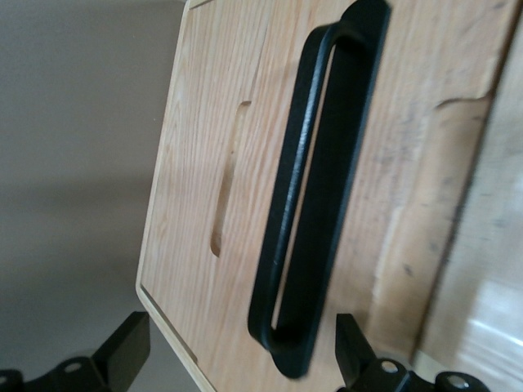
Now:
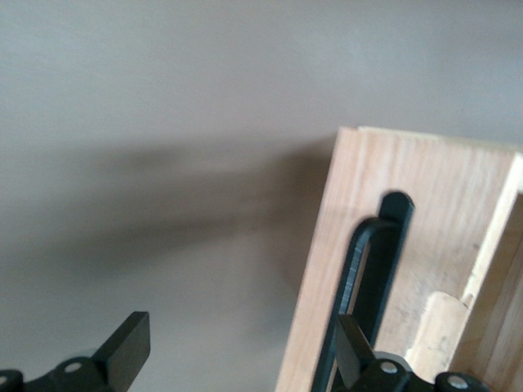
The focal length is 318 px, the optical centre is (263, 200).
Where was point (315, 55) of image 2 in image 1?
out of view
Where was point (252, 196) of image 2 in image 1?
out of view
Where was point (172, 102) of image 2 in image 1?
out of view
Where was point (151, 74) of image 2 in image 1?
out of view
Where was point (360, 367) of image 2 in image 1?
on the gripper
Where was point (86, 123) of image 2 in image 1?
out of view
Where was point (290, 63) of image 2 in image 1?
out of view
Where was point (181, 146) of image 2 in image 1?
out of view
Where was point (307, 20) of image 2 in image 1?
out of view
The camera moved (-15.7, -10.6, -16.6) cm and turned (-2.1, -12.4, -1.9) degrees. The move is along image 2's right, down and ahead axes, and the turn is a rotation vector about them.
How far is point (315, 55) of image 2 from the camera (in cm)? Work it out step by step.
In image 1: out of view, so can't triangulate
Estimated depth ≈ 43.3 cm
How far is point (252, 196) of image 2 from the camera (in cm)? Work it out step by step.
In image 1: out of view, so can't triangulate
Estimated depth ≈ 45.8 cm
